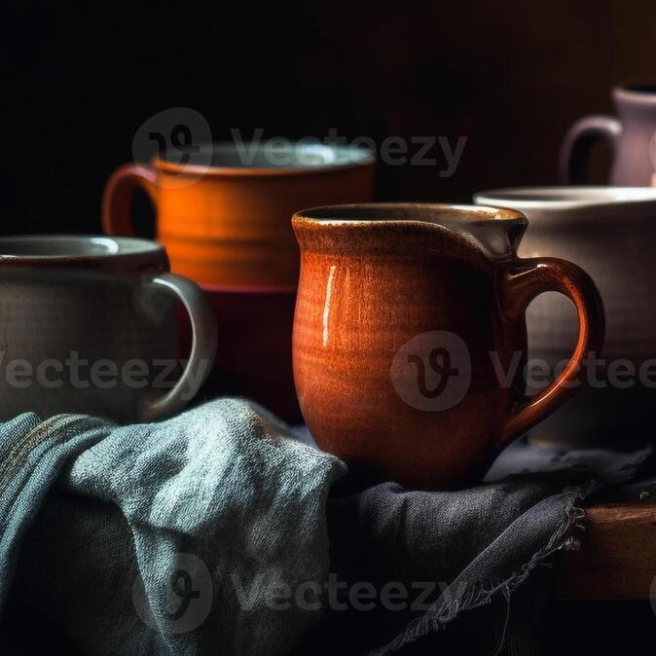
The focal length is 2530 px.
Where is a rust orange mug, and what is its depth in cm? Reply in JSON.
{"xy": [426, 338], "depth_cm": 99.2}
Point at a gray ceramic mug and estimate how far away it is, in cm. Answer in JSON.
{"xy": [69, 329], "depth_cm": 104.8}
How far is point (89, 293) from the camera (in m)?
1.05
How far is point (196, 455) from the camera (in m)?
0.99
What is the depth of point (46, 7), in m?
1.37
